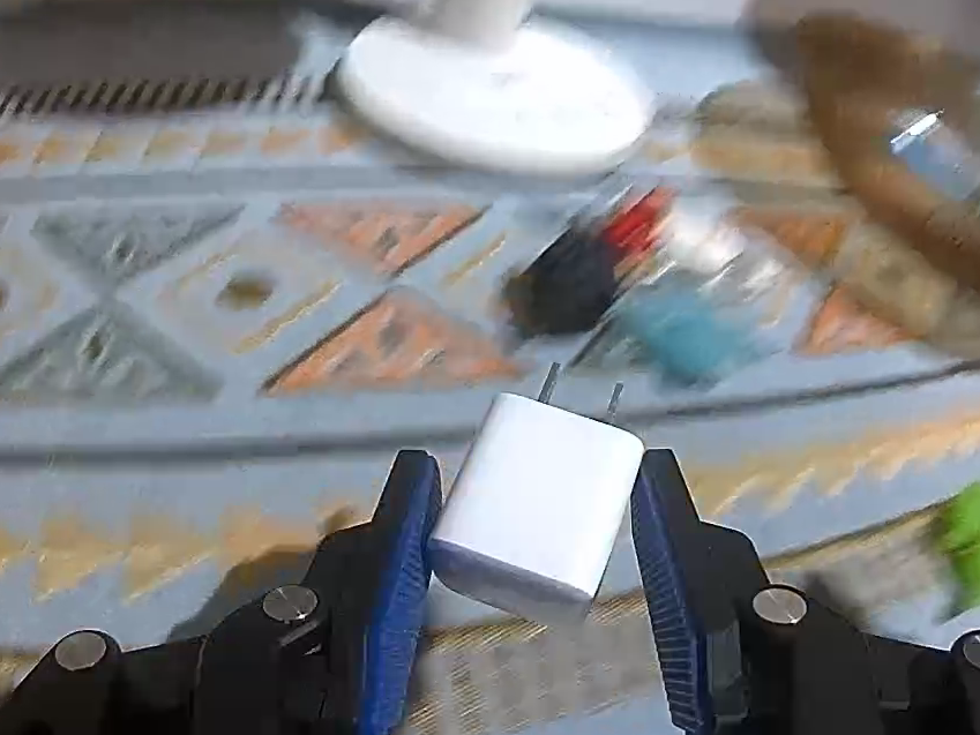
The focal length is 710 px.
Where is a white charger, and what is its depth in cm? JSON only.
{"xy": [536, 514], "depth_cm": 10.4}
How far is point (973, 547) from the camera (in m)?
0.195
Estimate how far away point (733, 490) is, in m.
0.211
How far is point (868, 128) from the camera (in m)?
0.282
